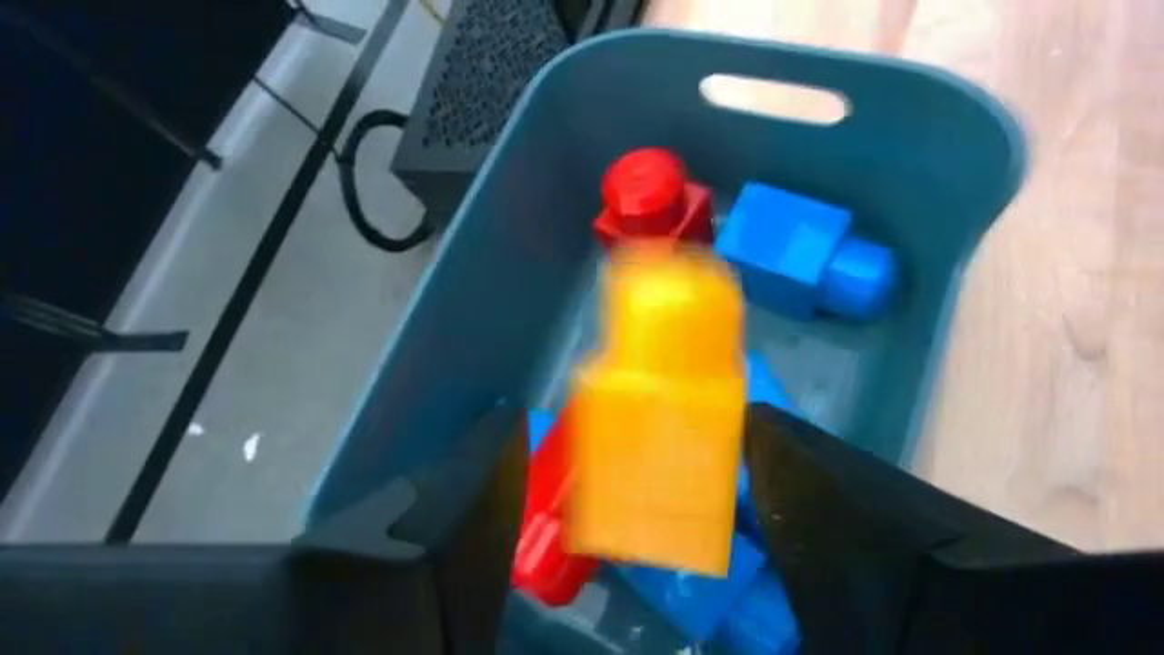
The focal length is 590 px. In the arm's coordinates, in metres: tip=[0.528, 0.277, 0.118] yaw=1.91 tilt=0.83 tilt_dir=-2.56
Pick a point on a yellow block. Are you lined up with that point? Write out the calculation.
Yellow block: at (659, 430)
Going straight down, the gripper lands at: (641, 435)
Gap right in the picture ≈ 0.005 m
Gap up in the picture ≈ -0.002 m
Picture right, in the arm's axes = (cos(yaw), sin(yaw)) = (cos(1.91), sin(1.91)) = (-0.333, 0.943)
Picture up, in the arm's axes = (-sin(yaw), cos(yaw)) = (-0.943, -0.333)
Move = gap right × picture right + gap up × picture up = 0.005 × (-0.333, 0.943) + (-0.002) × (-0.943, -0.333) = (0.000, 0.005) m
Goal = tip + move = (0.528, 0.277) + (0.000, 0.005) = (0.528, 0.282) m
Length of the move = √(0.000² + 0.005²) = 0.005 m
Lined up (within 0.02 m)? 0.005 < 0.02, so yes
